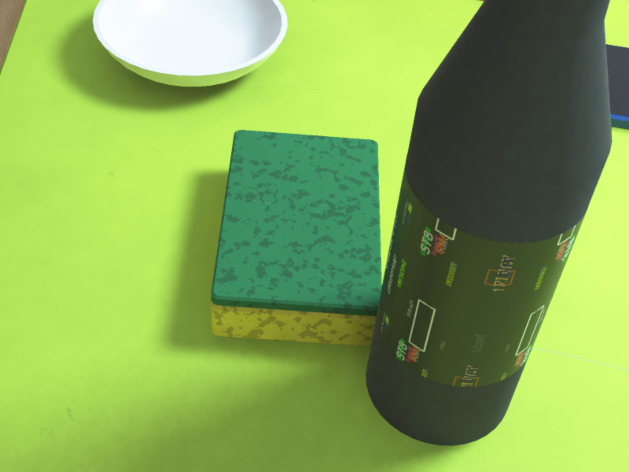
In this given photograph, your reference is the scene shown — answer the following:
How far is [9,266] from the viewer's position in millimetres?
405

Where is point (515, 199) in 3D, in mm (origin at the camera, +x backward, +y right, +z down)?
(-263, 58, -10)

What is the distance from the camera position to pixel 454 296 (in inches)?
11.68

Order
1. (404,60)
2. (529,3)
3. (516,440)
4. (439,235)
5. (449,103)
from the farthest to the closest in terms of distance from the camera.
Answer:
(404,60) > (516,440) > (439,235) > (449,103) > (529,3)

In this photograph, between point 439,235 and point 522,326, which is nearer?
point 439,235

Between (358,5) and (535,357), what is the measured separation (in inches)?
10.98

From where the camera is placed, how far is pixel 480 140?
0.257 m

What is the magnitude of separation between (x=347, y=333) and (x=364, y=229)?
4.8 centimetres

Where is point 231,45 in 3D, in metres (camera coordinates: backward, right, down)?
(-0.529, -0.048, -0.110)

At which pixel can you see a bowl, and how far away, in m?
(190, 37), 0.532 m

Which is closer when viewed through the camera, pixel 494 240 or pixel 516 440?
pixel 494 240

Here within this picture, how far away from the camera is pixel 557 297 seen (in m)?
0.416

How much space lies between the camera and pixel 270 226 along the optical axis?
0.397m

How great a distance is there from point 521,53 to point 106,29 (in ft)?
1.048

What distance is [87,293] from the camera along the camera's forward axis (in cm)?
39.8

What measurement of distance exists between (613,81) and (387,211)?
17.4cm

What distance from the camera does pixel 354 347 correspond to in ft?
1.273

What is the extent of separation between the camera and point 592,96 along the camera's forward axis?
25.3 cm
